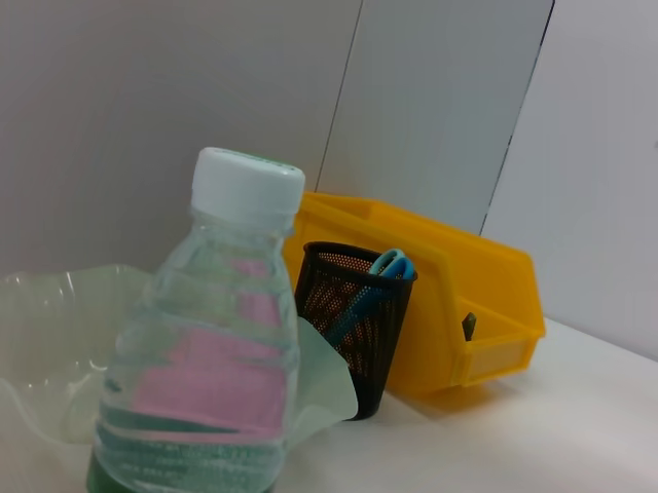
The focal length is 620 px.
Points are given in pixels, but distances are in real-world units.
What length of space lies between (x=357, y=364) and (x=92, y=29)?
274mm

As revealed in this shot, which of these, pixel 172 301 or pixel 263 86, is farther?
pixel 263 86

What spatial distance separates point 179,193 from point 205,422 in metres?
0.33

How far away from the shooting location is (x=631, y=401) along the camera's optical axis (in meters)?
0.63

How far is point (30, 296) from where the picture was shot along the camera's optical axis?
0.39 metres

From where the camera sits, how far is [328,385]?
36.6cm

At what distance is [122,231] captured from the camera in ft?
1.49

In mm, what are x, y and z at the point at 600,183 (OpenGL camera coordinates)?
(370, 87, -838)

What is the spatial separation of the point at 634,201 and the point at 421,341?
492 millimetres

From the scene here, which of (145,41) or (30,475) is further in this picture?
(145,41)

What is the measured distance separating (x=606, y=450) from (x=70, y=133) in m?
0.46

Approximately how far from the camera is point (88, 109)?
40.7cm

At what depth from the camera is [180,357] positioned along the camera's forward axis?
0.562 feet

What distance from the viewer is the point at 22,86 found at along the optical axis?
37.2 cm

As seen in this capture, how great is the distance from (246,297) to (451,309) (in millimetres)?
299

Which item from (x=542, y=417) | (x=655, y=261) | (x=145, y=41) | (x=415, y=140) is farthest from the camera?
(x=655, y=261)

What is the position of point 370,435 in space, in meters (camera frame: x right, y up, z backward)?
(0.033, -0.126, -0.421)

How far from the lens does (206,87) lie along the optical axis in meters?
0.47

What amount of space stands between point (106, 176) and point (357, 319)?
0.20 meters

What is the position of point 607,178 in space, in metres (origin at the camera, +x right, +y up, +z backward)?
(0.376, 0.093, -0.833)

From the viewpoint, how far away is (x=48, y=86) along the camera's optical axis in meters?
0.38

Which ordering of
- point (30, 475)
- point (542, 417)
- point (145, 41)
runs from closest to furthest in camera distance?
point (30, 475) → point (145, 41) → point (542, 417)

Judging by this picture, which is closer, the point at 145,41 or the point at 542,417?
the point at 145,41
